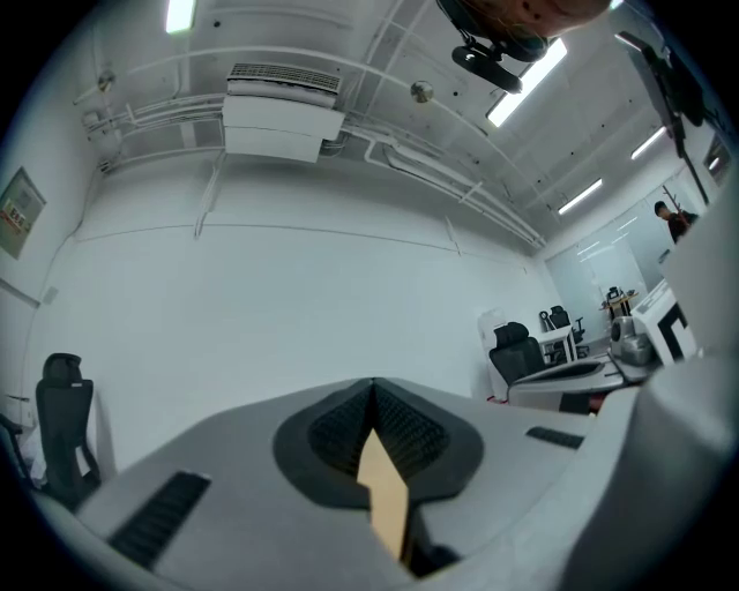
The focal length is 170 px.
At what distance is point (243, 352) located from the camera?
78.0 centimetres

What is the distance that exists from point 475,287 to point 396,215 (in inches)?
47.33

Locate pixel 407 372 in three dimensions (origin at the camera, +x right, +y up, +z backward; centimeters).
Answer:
(24.5, -52.7, -112.2)

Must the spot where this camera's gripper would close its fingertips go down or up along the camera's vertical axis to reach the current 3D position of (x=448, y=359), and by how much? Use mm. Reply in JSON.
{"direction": "down", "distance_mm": 472}

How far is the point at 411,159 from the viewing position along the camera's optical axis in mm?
1385

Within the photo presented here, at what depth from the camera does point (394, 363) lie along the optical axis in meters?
1.11

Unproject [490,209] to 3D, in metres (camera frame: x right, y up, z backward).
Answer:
(1.680, 1.217, -2.038)

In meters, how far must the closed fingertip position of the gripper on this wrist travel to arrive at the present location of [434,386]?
1.31

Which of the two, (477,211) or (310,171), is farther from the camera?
(477,211)

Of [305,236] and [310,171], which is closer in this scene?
[305,236]

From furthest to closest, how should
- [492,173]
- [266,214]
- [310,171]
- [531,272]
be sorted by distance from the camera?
[531,272], [492,173], [310,171], [266,214]

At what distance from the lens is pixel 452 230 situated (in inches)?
81.65

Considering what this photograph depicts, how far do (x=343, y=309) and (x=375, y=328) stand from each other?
0.817 feet

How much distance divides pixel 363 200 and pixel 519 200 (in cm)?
379.1

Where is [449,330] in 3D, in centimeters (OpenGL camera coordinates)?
(68.2, -30.8, -142.3)

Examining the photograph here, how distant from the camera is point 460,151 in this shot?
2.07 meters

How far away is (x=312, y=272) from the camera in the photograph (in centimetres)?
111.2

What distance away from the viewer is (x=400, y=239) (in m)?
1.59

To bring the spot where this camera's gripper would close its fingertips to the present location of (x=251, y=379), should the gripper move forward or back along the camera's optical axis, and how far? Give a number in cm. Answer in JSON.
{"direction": "forward", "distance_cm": 64.0}

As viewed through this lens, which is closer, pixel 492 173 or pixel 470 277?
pixel 470 277

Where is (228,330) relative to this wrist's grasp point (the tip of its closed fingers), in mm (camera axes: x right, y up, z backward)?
(-785, -139, -672)

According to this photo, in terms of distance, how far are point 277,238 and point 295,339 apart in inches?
27.83

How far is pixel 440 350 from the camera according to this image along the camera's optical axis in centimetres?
130.5

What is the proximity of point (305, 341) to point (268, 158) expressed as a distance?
1.83m

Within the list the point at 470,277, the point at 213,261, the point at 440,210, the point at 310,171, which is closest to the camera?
the point at 213,261

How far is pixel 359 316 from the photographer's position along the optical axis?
113.6cm

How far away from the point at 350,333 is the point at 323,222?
89.3 centimetres
